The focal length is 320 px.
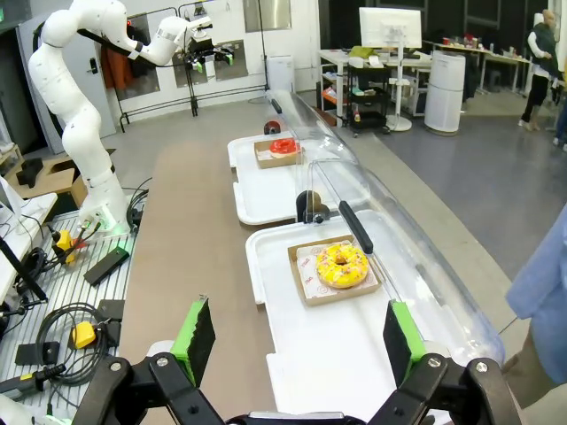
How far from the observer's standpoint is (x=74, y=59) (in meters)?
2.967

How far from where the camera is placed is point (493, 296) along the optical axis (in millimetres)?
1358

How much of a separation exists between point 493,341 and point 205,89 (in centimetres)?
422.1

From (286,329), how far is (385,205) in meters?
0.258

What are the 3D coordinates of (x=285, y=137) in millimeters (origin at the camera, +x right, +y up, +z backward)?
(-8, 271, -1041)

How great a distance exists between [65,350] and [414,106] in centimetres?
376.4

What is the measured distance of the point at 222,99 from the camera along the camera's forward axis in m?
4.009

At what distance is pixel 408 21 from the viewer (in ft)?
7.167

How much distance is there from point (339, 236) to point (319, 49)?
387.8 centimetres

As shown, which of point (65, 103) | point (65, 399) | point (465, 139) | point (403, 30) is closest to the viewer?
point (65, 399)

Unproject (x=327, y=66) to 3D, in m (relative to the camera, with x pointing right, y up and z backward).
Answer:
(0.463, 1.802, -3.489)

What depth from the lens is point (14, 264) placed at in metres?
0.538

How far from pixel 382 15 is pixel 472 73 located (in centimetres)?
218.5

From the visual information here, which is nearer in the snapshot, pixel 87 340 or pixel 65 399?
pixel 65 399

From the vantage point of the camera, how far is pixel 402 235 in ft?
1.521

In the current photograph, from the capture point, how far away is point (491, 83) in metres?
4.193

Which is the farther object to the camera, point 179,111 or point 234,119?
point 179,111

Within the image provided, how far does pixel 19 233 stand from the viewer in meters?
0.868

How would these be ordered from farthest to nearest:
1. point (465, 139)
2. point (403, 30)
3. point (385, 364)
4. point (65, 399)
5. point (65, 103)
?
1. point (465, 139)
2. point (403, 30)
3. point (65, 103)
4. point (65, 399)
5. point (385, 364)

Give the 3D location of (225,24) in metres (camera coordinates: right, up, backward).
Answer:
(-0.761, 2.372, -3.360)

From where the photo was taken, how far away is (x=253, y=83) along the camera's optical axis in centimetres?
393.2

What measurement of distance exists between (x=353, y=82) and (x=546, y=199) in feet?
6.954

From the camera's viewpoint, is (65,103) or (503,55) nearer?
(65,103)
